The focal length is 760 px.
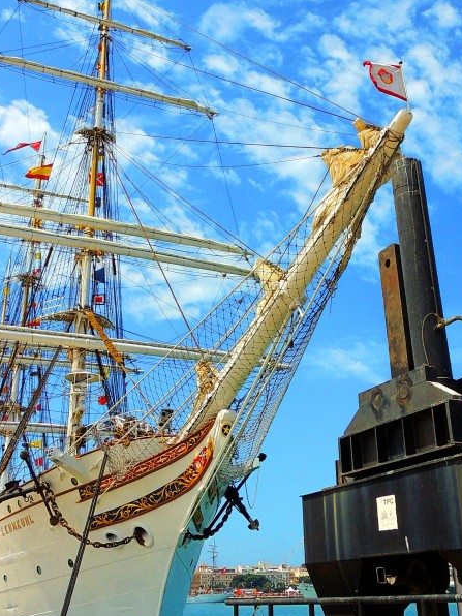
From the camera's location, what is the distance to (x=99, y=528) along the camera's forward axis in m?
18.4

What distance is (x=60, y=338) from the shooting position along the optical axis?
1081 inches

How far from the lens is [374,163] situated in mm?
12238

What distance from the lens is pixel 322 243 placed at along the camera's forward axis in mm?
13581

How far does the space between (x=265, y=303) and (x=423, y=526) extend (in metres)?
9.99

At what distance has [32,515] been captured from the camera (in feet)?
65.5

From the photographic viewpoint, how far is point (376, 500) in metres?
5.86

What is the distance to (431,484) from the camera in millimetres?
5238

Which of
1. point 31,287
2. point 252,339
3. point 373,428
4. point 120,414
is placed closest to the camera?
point 373,428

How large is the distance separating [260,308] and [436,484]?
33.4ft

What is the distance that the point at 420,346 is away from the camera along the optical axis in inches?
246

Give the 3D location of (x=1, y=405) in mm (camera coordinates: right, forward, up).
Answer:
(-10167, 34624, -4270)

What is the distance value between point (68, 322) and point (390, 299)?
83.9 feet

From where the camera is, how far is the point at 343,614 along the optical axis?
6.24m

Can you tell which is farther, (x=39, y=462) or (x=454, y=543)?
(x=39, y=462)

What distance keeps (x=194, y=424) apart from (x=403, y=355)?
37.9 feet

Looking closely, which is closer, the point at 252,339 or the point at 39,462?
the point at 252,339

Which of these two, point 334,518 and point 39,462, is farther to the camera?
point 39,462

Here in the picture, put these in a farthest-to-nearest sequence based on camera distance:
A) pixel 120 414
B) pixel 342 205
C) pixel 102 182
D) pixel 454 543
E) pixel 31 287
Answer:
1. pixel 31 287
2. pixel 102 182
3. pixel 120 414
4. pixel 342 205
5. pixel 454 543

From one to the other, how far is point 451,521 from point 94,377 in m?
22.4

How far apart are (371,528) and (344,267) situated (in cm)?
817

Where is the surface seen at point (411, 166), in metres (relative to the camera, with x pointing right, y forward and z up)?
(1.67, 6.86, 1.30)

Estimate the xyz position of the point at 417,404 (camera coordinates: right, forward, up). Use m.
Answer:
(1.40, 5.75, -0.72)
